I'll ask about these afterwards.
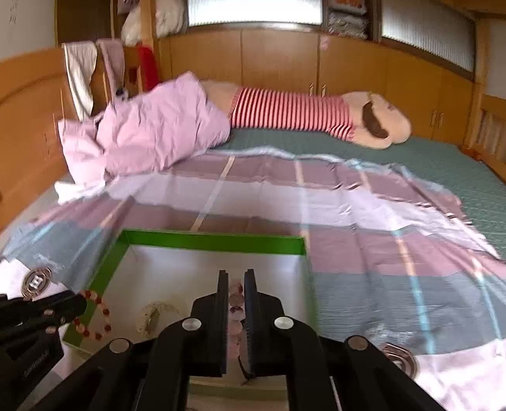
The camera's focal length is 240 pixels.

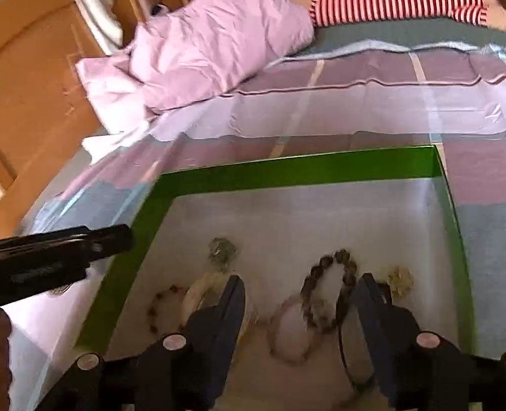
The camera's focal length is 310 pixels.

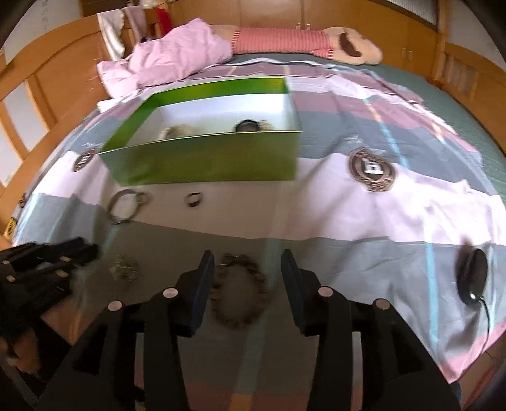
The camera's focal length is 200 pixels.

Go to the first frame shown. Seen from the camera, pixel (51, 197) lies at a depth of 50.8 cm.
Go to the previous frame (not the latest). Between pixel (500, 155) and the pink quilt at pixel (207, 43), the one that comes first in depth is pixel (500, 155).
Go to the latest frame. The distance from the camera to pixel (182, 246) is 20.2 cm.
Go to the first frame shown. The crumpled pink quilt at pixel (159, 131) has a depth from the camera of 64.7 cm.
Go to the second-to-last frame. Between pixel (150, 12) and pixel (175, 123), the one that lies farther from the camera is pixel (150, 12).
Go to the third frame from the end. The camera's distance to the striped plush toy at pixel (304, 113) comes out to 95.1 cm.
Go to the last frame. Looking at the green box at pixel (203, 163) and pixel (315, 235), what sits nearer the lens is pixel (315, 235).
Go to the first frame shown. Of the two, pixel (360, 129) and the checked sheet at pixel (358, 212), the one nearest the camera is the checked sheet at pixel (358, 212).
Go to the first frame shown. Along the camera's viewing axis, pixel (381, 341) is 24.3 cm out.
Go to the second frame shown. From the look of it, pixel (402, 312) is 8.4 cm from the camera.
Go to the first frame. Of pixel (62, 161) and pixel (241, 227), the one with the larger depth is pixel (62, 161).
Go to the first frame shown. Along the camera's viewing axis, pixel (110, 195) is 53.5 cm out.
